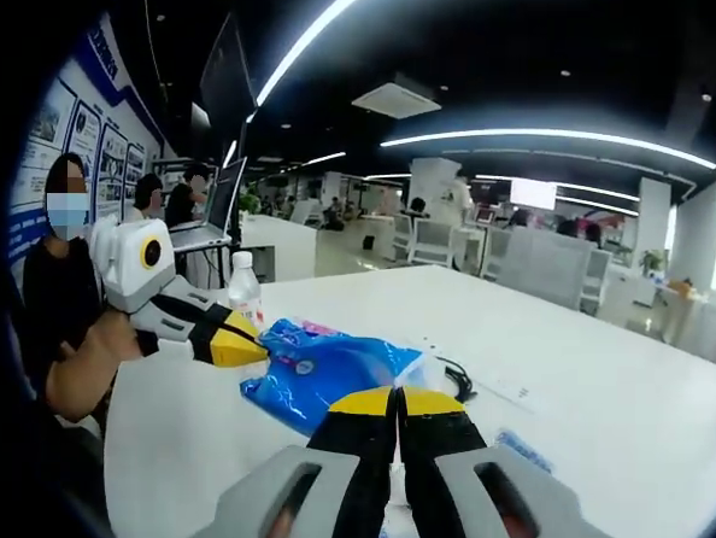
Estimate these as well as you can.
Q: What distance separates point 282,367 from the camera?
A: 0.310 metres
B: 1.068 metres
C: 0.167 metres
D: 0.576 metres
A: C
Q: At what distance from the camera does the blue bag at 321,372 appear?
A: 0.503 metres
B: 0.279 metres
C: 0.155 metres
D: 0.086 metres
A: C
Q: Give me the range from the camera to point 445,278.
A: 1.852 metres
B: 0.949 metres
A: B
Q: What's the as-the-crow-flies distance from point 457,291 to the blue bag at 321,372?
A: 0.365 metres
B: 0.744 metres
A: B
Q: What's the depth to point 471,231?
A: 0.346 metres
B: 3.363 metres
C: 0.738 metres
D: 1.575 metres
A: B
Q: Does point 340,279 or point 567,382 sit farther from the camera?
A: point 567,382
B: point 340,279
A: B
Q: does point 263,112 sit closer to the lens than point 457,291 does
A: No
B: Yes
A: A
